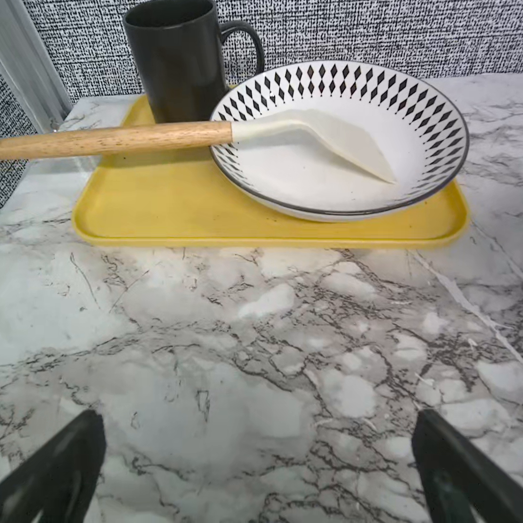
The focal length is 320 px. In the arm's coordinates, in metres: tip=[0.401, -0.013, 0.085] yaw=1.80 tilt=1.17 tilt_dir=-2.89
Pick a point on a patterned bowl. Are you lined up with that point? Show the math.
Patterned bowl: at (328, 77)
Where the gripper would land if it went straight down: (260, 465)
Gap right in the image ≈ 0.077 m
Gap up in the image ≈ 0.302 m
Image right, in the arm's axes = (cos(yaw), sin(yaw)) = (cos(1.80), sin(1.80)) = (-0.227, 0.974)
Image up, in the arm's axes = (-sin(yaw), cos(yaw)) = (-0.974, -0.227)
Move = gap right · image right + gap up · image up = 0.077 · (-0.227, 0.974) + 0.302 · (-0.974, -0.227) = (-0.312, 0.006) m
Target = tip + move = (0.401, -0.013) + (-0.312, 0.006) = (0.089, -0.007) m
Length of the move = √((-0.312)² + 0.006²) = 0.312 m
Lined up (within 0.02 m)? 0.312 ≥ 0.02, so no
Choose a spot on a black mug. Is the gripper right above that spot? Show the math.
Black mug: at (176, 54)
Where the gripper would land if it went straight down: (260, 465)
Gap right in the image ≈ -0.059 m
Gap up in the image ≈ 0.250 m
Image right, in the arm's axes = (cos(yaw), sin(yaw)) = (cos(1.80), sin(1.80)) = (-0.227, 0.974)
Image up, in the arm's axes = (-sin(yaw), cos(yaw)) = (-0.974, -0.227)
Move = gap right · image right + gap up · image up = -0.059 · (-0.227, 0.974) + 0.250 · (-0.974, -0.227) = (-0.230, -0.114) m
Target = tip + move = (0.401, -0.013) + (-0.230, -0.114) = (0.171, -0.127) m
Length of the move = √((-0.230)² + (-0.114)²) = 0.257 m
Lined up (within 0.02 m)? 0.257 ≥ 0.02, so no
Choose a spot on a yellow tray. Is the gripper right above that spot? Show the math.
Yellow tray: at (172, 200)
Where the gripper would land if it went straight down: (260, 465)
Gap right in the image ≈ -0.068 m
Gap up in the image ≈ 0.171 m
Image right, in the arm's axes = (cos(yaw), sin(yaw)) = (cos(1.80), sin(1.80)) = (-0.227, 0.974)
Image up, in the arm's axes = (-sin(yaw), cos(yaw)) = (-0.974, -0.227)
Move = gap right · image right + gap up · image up = -0.068 · (-0.227, 0.974) + 0.171 · (-0.974, -0.227) = (-0.151, -0.105) m
Target = tip + move = (0.401, -0.013) + (-0.151, -0.105) = (0.250, -0.118) m
Length of the move = √((-0.151)² + (-0.105)²) = 0.184 m
Lined up (within 0.02 m)? 0.184 ≥ 0.02, so no
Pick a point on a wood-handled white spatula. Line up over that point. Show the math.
Wood-handled white spatula: at (107, 139)
Where the gripper would land if it went straight down: (260, 465)
Gap right in the image ≈ -0.113 m
Gap up in the image ≈ 0.197 m
Image right, in the arm's axes = (cos(yaw), sin(yaw)) = (cos(1.80), sin(1.80)) = (-0.227, 0.974)
Image up, in the arm's axes = (-sin(yaw), cos(yaw)) = (-0.974, -0.227)
Move = gap right · image right + gap up · image up = -0.113 · (-0.227, 0.974) + 0.197 · (-0.974, -0.227) = (-0.166, -0.155) m
Target = tip + move = (0.401, -0.013) + (-0.166, -0.155) = (0.235, -0.168) m
Length of the move = √((-0.166)² + (-0.155)²) = 0.227 m
Already lined up (within 0.02 m)? 0.227 ≥ 0.02, so no
